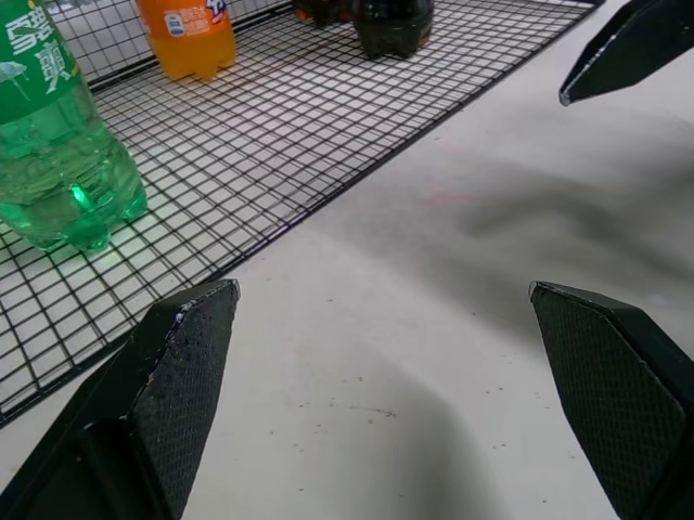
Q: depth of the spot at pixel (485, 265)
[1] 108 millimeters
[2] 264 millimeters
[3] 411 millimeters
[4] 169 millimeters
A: 4
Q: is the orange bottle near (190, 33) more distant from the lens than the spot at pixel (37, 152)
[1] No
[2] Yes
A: 2
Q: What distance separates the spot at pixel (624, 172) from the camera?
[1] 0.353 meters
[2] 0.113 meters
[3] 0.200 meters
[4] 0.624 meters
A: 3
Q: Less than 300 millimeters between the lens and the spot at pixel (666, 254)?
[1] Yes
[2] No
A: 1
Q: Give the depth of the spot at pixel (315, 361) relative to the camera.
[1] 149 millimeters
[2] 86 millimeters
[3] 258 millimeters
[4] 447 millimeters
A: 1
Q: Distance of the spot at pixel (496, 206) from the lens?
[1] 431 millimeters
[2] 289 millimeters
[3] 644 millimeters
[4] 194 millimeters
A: 4
